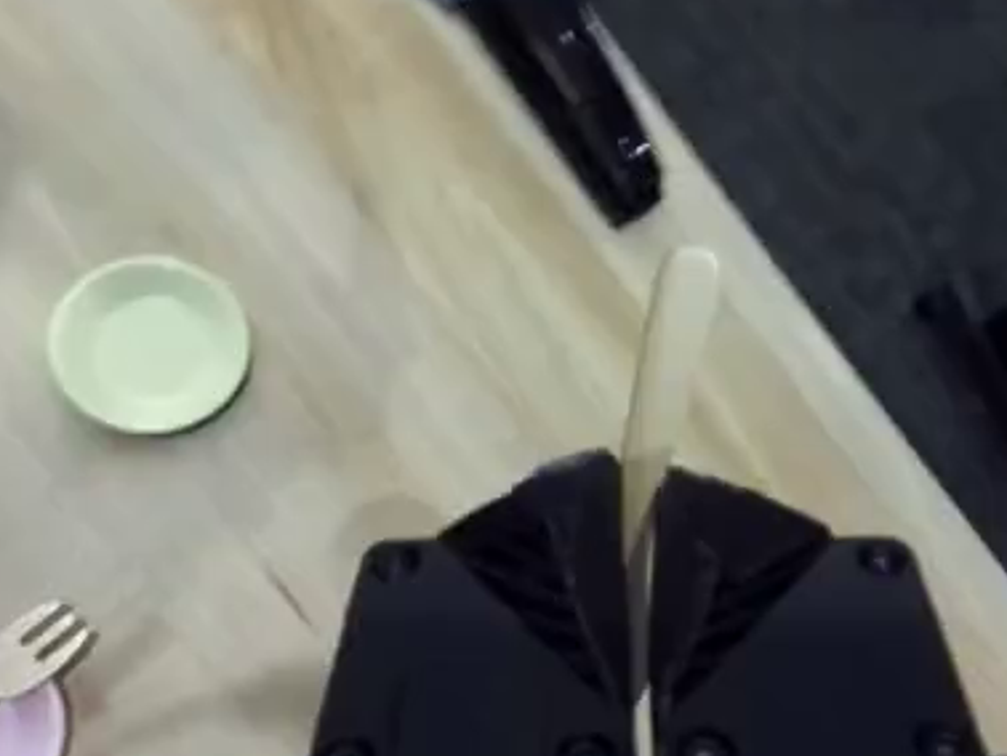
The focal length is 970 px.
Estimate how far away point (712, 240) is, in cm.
54.9
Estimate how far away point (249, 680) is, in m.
0.419
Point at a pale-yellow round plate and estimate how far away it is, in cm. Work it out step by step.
Pixel: (147, 320)
Edge pixels: (149, 256), (149, 432)
Apparent span = 432 - 256 = 176 px
True span ≈ 7.9 cm
Depth = focal length × true span / apparent span = 970 × 7.9 / 176 = 43.5 cm
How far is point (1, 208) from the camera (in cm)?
42.6
